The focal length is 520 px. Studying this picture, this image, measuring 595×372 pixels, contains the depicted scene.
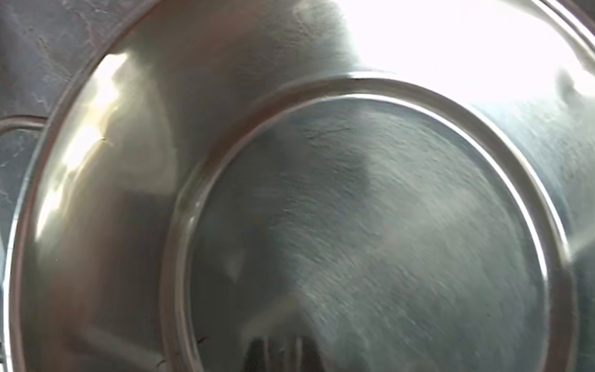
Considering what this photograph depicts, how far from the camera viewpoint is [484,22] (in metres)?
0.256

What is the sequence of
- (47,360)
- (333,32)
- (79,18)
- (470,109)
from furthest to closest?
(79,18)
(470,109)
(333,32)
(47,360)

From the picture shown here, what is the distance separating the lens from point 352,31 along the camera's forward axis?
1.059 ft

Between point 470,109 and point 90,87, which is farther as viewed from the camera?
point 470,109

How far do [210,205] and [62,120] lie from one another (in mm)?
164

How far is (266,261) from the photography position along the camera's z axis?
1.237 feet

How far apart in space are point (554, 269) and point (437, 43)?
0.473 ft

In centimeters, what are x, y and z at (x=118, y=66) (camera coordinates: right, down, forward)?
(-9.2, -5.8, 25.8)

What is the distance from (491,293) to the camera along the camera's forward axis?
0.345 m

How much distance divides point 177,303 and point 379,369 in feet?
0.450

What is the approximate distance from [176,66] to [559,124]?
0.674 ft

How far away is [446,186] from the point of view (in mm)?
366

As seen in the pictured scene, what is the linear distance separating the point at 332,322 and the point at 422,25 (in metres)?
0.185

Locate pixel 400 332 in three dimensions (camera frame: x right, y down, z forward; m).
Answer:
(0.063, 0.080, 0.351)

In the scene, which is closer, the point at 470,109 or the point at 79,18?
the point at 470,109

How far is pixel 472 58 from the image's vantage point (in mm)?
294

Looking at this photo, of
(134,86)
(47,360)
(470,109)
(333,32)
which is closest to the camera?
(47,360)

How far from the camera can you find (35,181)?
0.769 feet

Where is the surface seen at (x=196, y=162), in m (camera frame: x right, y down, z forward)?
(-0.075, -0.019, 0.384)

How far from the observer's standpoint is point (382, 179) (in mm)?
376

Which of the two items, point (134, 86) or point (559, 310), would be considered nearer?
point (134, 86)

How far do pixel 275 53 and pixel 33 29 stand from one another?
282mm

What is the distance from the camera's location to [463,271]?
1.154 feet
